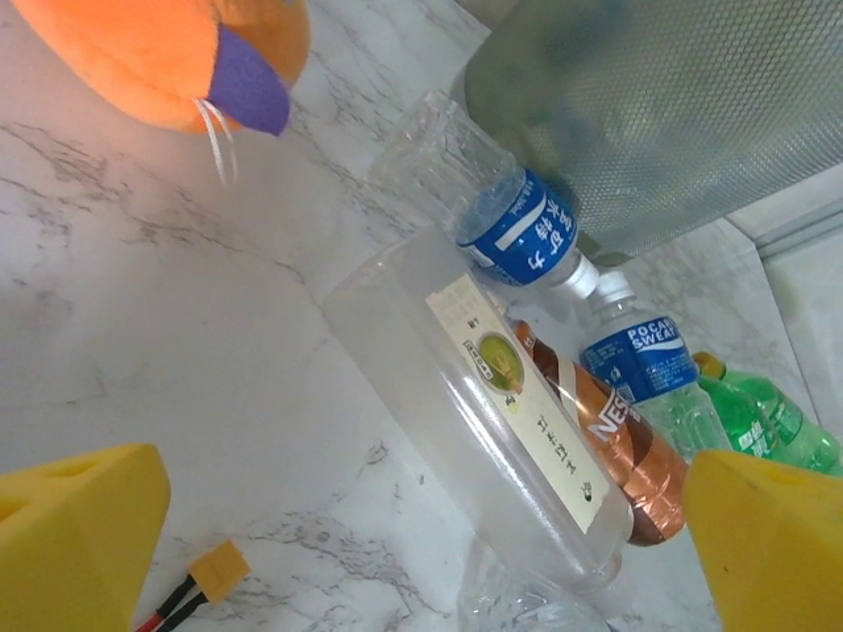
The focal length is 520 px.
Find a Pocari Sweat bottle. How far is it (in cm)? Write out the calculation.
Location: (634, 349)
Edge pixels: (591, 308), (726, 435)
Apparent span = sqrt((726 - 591)**2 + (435 - 308)**2) = 185 px
True span ~ 11.8 cm
Depth = focal length * true span / apparent span = 520 * 11.8 / 185 = 33.2 cm
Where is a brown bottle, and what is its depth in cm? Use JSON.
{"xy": [639, 460], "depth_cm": 26.5}
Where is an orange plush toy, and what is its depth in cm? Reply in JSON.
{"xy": [162, 58], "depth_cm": 17.6}
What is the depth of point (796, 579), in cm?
6.9
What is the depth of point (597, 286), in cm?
35.2
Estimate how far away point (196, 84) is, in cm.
18.5
